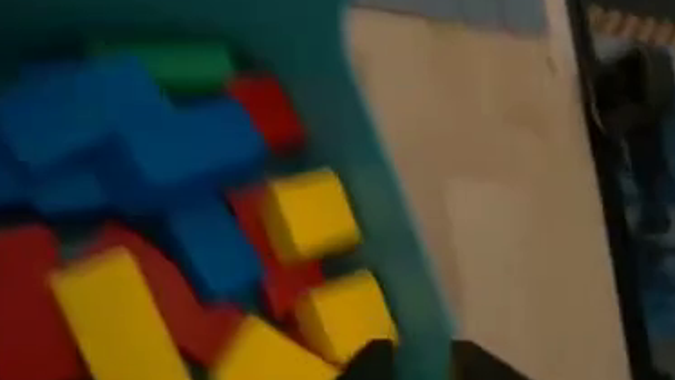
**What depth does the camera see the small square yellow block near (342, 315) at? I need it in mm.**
221 mm

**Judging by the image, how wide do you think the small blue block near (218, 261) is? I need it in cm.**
2.6 cm

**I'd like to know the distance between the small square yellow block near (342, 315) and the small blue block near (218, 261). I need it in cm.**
5.1 cm

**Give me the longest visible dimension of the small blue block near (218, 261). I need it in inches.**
1.7 in

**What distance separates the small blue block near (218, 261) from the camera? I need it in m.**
0.220 m

